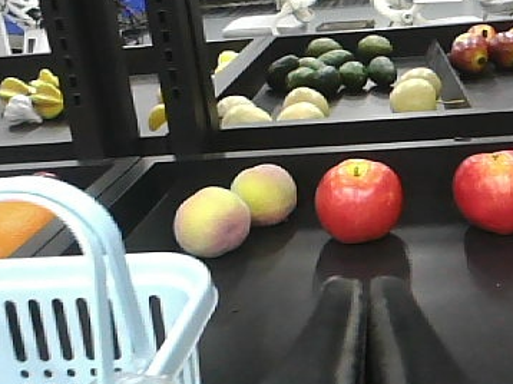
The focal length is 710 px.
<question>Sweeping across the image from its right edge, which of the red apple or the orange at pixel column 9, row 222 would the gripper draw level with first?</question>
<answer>The red apple</answer>
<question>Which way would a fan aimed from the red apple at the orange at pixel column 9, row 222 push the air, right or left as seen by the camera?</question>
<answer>Left</answer>
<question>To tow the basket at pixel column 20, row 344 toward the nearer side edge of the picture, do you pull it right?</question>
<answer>No</answer>
